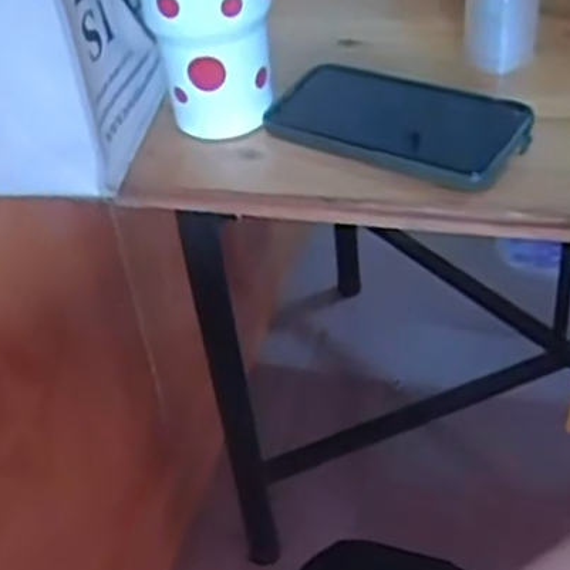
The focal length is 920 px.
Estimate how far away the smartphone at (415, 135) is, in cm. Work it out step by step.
Opposite edges: (274, 102), (521, 153)
True span parallel to the image plane ≈ 16.2 cm
Apparent span = sqrt((521 - 274)^2 + (153 - 102)^2) = 252 px
Distance = focal length * true span / apparent span = 920 * 16.2 / 252 = 59.1 cm
